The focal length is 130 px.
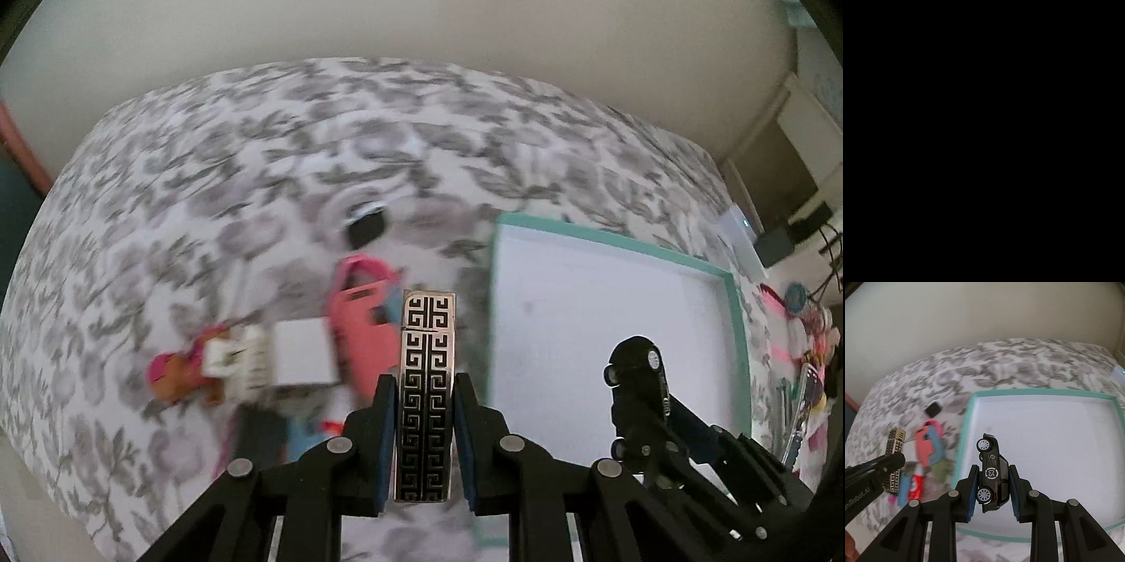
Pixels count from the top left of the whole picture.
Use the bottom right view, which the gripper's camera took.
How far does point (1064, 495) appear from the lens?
0.139 metres

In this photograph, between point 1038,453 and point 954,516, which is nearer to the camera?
point 954,516

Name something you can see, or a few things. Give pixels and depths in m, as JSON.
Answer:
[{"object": "black toy car", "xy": [993, 471], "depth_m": 0.100}]

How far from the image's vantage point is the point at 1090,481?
134 mm

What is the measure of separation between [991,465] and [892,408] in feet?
1.387

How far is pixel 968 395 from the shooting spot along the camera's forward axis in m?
0.283

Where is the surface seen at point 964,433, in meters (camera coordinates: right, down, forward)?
(-0.032, 0.017, 0.207)

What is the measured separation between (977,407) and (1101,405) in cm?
25.3

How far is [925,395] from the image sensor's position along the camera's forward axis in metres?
0.333

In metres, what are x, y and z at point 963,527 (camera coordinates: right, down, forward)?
(-0.035, 0.156, 0.151)

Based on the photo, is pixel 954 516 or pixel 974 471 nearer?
pixel 954 516

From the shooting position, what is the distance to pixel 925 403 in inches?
12.43

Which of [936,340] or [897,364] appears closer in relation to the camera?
[936,340]

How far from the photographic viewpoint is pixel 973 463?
0.201 metres

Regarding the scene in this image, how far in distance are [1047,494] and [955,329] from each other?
0.564 metres

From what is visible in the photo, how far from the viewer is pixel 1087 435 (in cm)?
17.0

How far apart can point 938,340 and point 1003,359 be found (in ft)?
1.073

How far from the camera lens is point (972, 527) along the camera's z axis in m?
0.149
